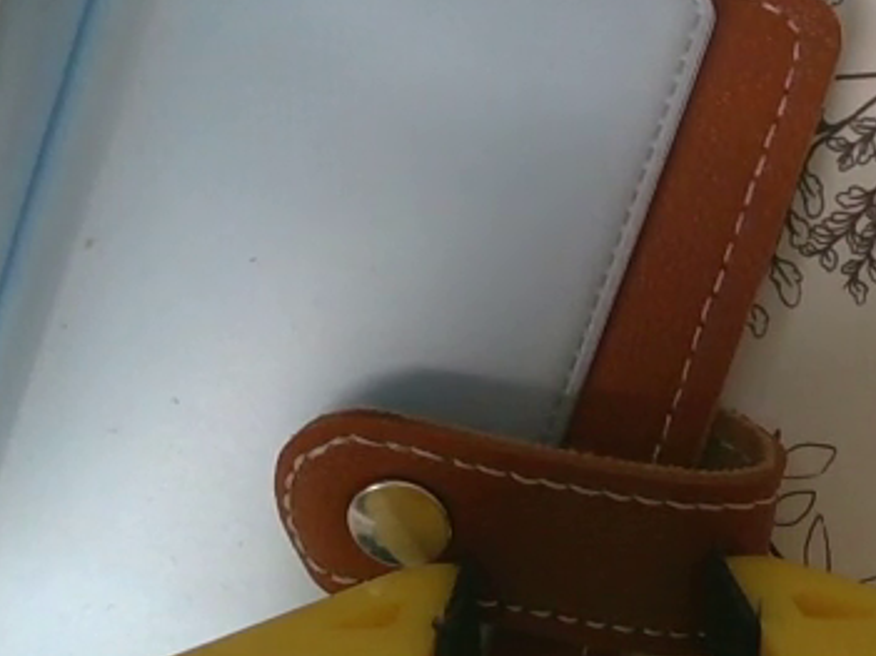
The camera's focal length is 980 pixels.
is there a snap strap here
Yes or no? Yes
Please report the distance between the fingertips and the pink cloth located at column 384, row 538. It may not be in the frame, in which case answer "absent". absent
